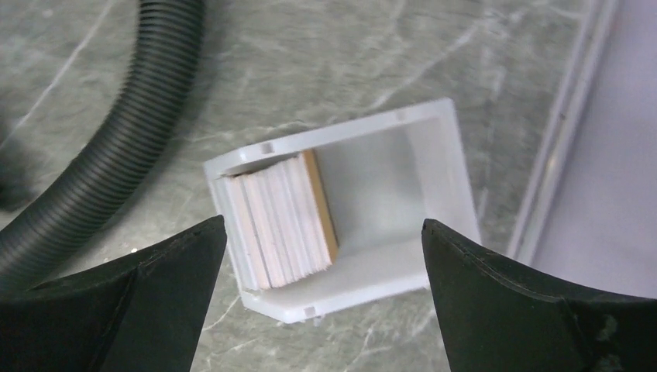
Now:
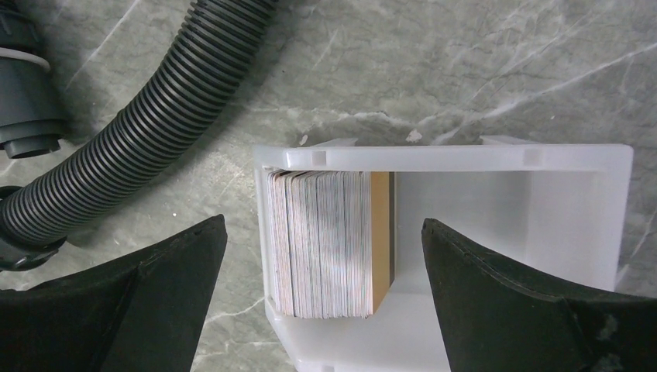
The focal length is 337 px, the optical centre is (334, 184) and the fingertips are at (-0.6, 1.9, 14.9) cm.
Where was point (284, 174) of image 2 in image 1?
[238, 175]
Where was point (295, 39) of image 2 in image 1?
[218, 78]
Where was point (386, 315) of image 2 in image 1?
[340, 269]
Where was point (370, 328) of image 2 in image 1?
[330, 279]
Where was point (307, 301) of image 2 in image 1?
[278, 271]
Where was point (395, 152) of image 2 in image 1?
[318, 131]
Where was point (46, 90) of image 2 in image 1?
out of view
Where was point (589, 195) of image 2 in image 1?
[440, 138]
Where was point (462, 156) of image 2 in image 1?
[361, 124]
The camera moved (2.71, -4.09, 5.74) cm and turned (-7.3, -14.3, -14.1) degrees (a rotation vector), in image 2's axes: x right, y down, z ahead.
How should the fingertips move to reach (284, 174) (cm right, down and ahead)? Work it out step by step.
Match in image 1: (238, 175)
Lens distortion: small
Corrected for the turn = (238, 175) rotated by (7.3, 14.3, 14.1) degrees = (333, 120)
Shift in y = 120 - 174 = -54 px
Pixels from centre = 120 - 184 = -64 px
Depth = (focal length * move down - pixels from centre * move ahead) / shift = (337 * (-4.09) - (-64) * 5.74) / (-54) = (-1378.33 - (-367.36)) / (-54) = -1010.97 / (-54) = 18.7 cm
Right of the camera = (x - centre x) * depth / focal length = (284 - 334) * 18.7 / 337 = -2.8 cm
Down from the camera = (y - centre y) * depth / focal length = (174 - 184) * 18.7 / 337 = -0.6 cm
From the fingertips = (right, down, depth) - fingertips = (-2.8, -0.6, 18.7) - (-0.6, 1.9, 14.9) = (-2.2, -2.5, 3.8) cm
Would the fingertips close on that exact spot? no
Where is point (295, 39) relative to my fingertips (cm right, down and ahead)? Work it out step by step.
Match in image 1: (218, 78)
Lens distortion: small
Corrected for the turn = (218, 78) rotated by (7.3, 14.3, 14.1) degrees = (336, 19)
Shift in x = 336 - 295 = 41 px
Pixels from centre = 336 - 334 = 2 px
Depth = (focal length * move right - pixels from centre * move ahead) / shift = (337 * 2.71 - 2 * 5.74) / 41 = (913.27 - 11.48) / 41 = 901.79 / 41 = 22.0 cm
Right of the camera = (x - centre x) * depth / focal length = (295 - 334) * 22.0 / 337 = -2.5 cm
Down from the camera = (y - centre y) * depth / focal length = (39 - 184) * 22.0 / 337 = -9.5 cm
From the fingertips = (right, down, depth) - fingertips = (-2.5, -9.5, 22.0) - (-0.6, 1.9, 14.9) = (-1.9, -11.4, 7.1) cm
Would the fingertips close on that exact spot? no
